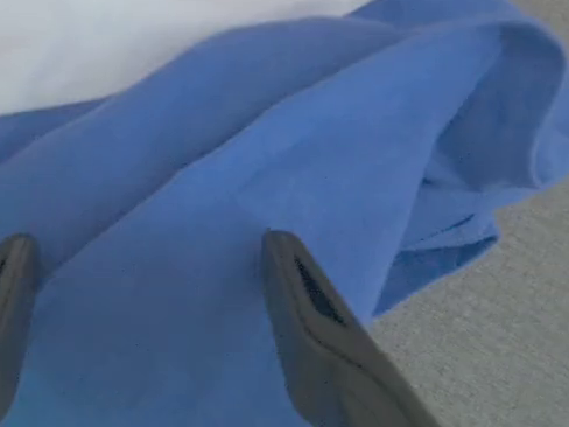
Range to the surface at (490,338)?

The camera is 22.0 cm from the surface at (490,338).

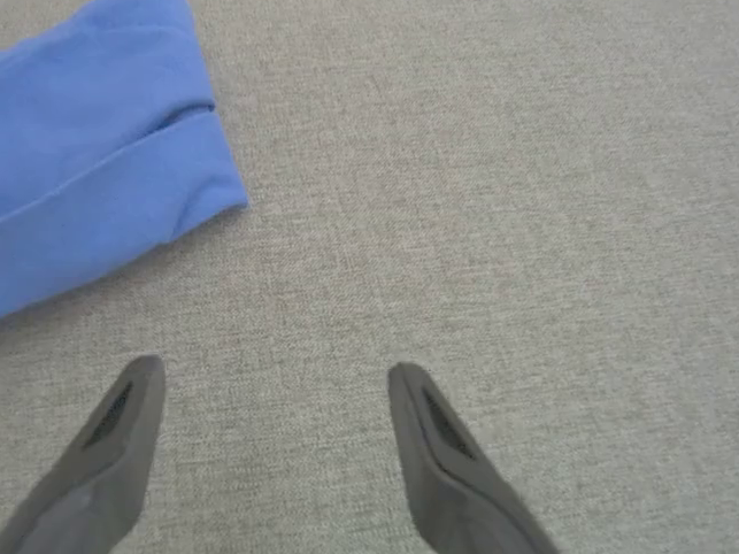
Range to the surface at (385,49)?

The camera is 22.6 cm from the surface at (385,49).

